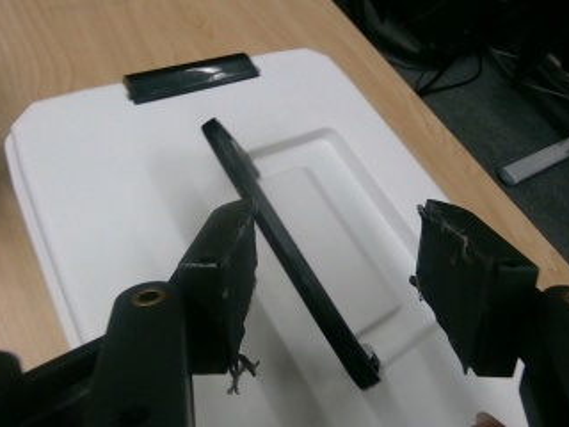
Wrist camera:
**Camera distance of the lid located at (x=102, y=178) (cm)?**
About 16.8 cm

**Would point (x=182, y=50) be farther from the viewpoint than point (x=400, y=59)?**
No

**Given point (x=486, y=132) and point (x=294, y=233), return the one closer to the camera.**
Point (x=294, y=233)

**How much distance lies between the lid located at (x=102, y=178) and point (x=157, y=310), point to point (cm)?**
About 12.1 cm

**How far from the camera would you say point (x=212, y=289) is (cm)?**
About 7.1 cm

